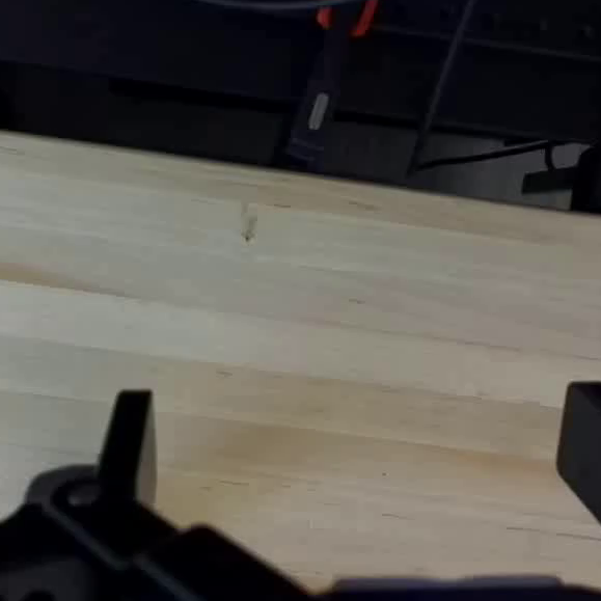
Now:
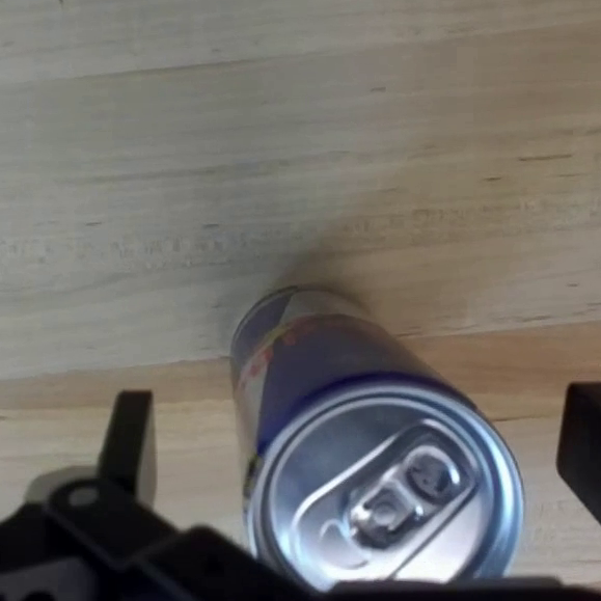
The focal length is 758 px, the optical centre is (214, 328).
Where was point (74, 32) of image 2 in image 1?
[3, 368]
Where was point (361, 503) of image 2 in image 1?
out of view
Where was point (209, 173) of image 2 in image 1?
[59, 451]
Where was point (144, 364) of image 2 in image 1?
hidden
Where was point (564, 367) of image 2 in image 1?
hidden
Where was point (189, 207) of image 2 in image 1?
[45, 465]
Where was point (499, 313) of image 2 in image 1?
hidden
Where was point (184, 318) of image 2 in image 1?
hidden
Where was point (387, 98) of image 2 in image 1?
[158, 436]
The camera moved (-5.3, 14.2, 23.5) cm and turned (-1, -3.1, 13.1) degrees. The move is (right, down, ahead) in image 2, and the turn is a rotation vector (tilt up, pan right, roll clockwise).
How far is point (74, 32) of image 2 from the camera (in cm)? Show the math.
Match in image 1: (3, 368)
Lens distortion: small
With the camera's turn undone = (3, 368) rotated by (1, 3.1, -13.1) degrees = (59, 396)
Shift in y = 396 − 32 = 364 px
Pixels from centre = 396 − 328 = 68 px
Depth = (focal length × move down − pixels from centre × move ahead) / shift = (758 × 14.2 − 68 × 23.5) / 364 = (10763.6 − 1598) / 364 = 9165.6 / 364 = 25.2 cm
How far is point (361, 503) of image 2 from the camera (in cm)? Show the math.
Match in image 1: out of view, so can't triangulate
Depth ≈ 14.2 cm
